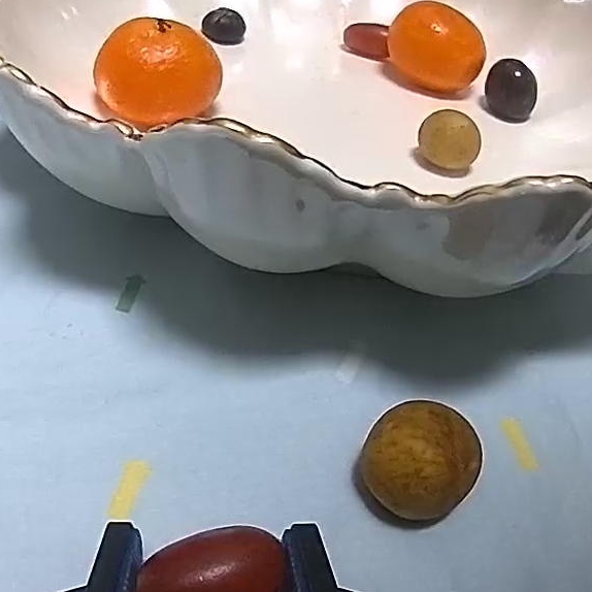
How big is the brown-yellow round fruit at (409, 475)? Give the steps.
Real size ≈ 2.7 cm
Edges: (384, 514), (454, 409)
Apparent size = √((454 - 384)² + (514 - 409)²) = 126 px
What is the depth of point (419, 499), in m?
0.124
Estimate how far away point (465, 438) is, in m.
0.126
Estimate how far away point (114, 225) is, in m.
0.195
